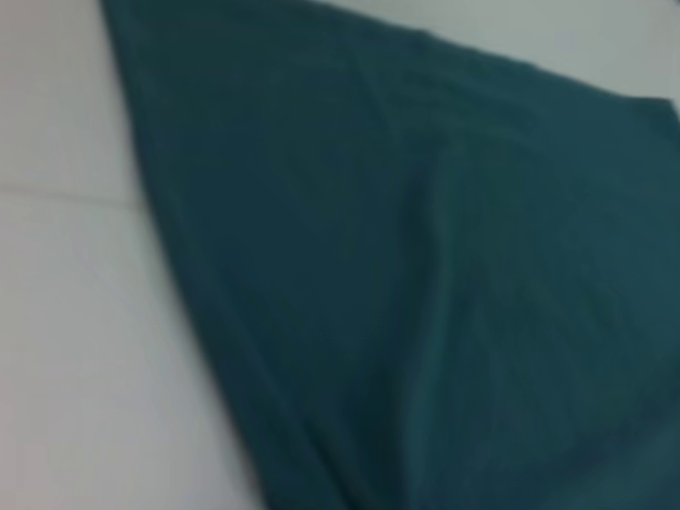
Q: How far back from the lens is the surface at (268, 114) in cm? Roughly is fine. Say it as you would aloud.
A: fifty-one centimetres
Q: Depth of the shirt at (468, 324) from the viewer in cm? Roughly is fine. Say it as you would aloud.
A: forty-five centimetres
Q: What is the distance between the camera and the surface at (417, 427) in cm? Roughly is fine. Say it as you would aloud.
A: thirty-seven centimetres
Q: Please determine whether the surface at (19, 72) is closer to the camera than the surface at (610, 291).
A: yes
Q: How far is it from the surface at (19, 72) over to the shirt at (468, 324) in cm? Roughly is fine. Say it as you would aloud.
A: twenty-six centimetres
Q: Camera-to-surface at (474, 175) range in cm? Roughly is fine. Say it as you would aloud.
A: fifty-seven centimetres
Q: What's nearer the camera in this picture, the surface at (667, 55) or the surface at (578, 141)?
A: the surface at (578, 141)
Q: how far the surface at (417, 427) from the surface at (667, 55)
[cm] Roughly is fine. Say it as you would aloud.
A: seventy-six centimetres
